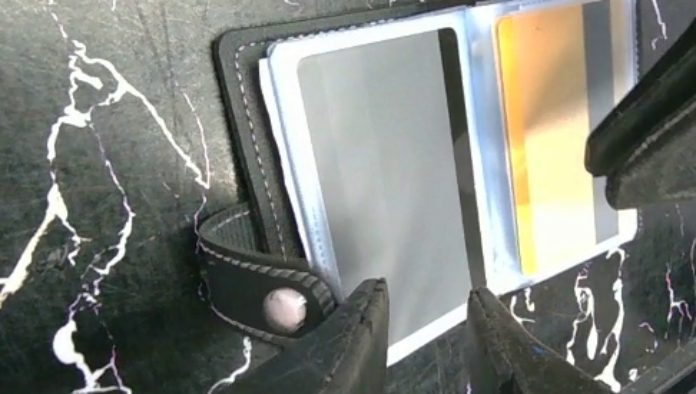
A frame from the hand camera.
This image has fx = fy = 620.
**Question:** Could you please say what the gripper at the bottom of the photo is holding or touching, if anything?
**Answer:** The gripper's fingers are at the lower edge of the open wallet, but it isn't clear whether they are touching it.

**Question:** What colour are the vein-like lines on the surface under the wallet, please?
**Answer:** The vein-like lines are white.

**Question:** At what distance from the camera does the point at (x=560, y=95) appear? Give it in centimetres.
**Answer:** 19.6

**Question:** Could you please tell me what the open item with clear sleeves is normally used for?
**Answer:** Holding and carrying cards.

**Question:** Quick one: depth of the point at (x=438, y=66)? Give it in centimetres.
**Answer:** 17.4

**Question:** Is the spot @ (x=390, y=182) farther from the camera than the point at (x=617, y=15), or is it the other way around?
**Answer:** point at (x=617, y=15)

